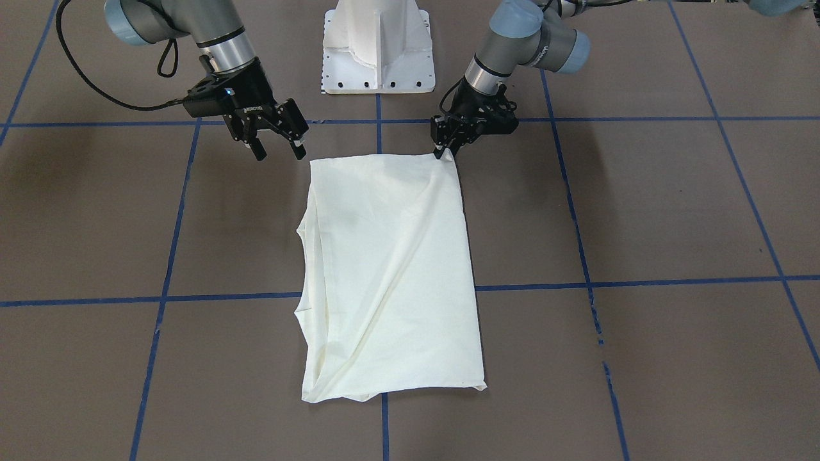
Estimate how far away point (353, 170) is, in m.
0.923
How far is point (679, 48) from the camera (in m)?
1.136
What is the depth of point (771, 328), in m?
0.844
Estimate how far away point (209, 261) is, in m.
0.846
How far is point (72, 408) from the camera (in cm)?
72.7
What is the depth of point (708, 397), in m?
0.780
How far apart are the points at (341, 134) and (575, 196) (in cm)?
52.5
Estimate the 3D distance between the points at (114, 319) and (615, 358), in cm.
90.4
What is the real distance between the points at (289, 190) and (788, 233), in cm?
104.6
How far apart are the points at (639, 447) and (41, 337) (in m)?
1.046
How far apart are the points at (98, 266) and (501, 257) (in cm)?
77.1
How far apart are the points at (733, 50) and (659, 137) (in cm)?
38.7
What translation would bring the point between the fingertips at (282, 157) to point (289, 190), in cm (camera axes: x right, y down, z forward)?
-2.1, 4.7, 12.0
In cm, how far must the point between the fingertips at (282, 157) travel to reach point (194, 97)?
18.7
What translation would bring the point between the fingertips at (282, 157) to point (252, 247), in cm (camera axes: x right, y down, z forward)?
-7.5, 16.4, 6.1
